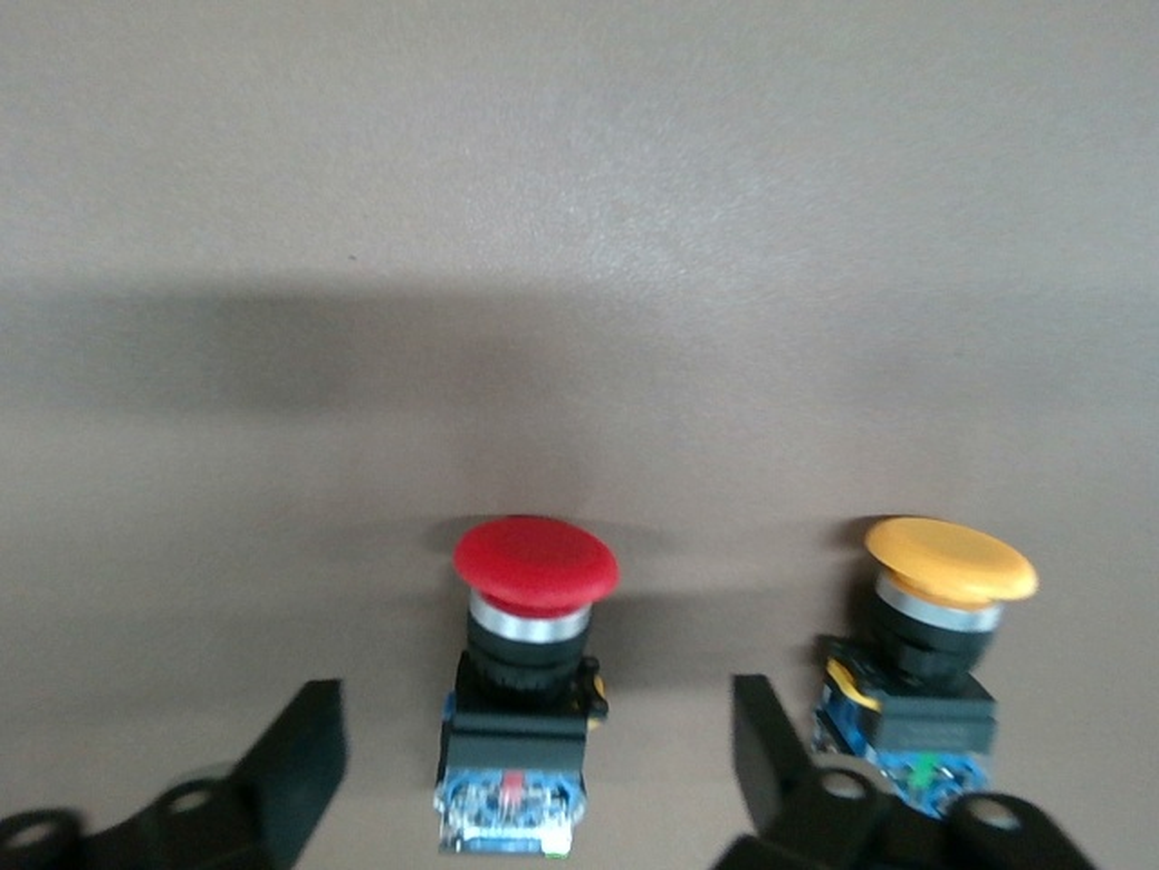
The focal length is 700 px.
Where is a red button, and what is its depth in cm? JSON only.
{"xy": [536, 566], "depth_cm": 15.6}
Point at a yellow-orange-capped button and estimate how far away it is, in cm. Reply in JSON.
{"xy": [948, 562], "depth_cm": 16.9}
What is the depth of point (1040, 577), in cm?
20.1
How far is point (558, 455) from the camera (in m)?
0.177
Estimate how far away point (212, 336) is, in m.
0.161
